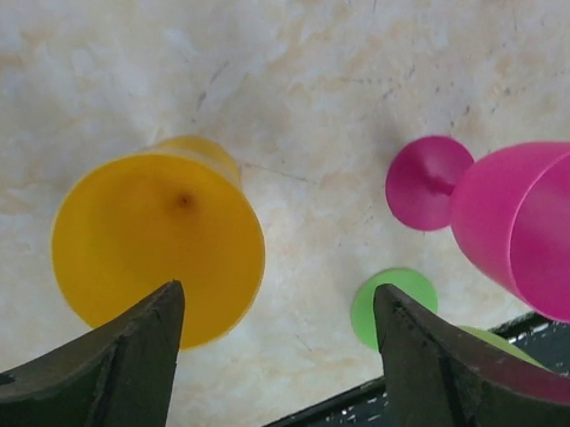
Input: So how far is point (86, 188) from point (503, 189)?
A. 50.0 cm
B. 17.8 cm
C. 29.8 cm
Output: B. 17.8 cm
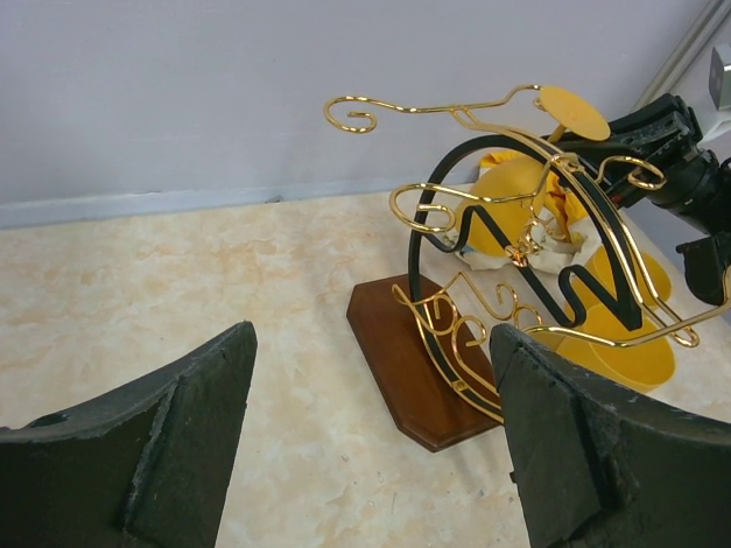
Input: So how far is point (659, 57) from point (391, 349)?
A. 67.1 cm
B. 123.1 cm
Output: A. 67.1 cm
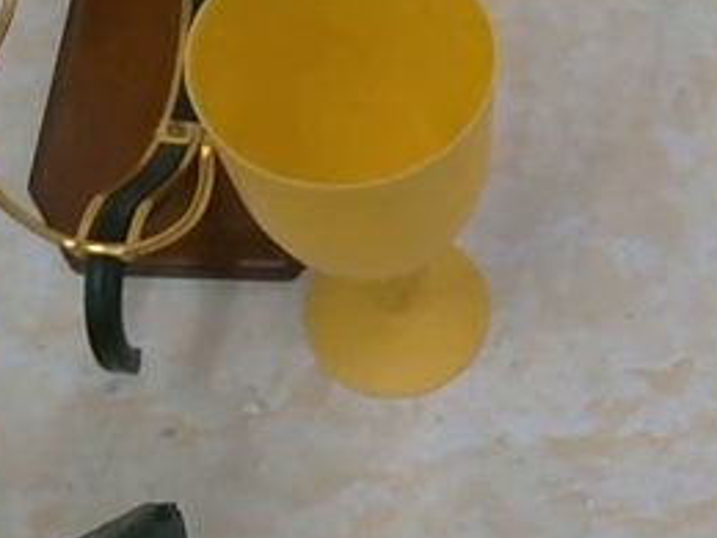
Input: So how far is point (354, 202) from point (335, 304)?
A. 10.3 cm
B. 39.4 cm
C. 16.1 cm
D. 25.2 cm
Output: C. 16.1 cm
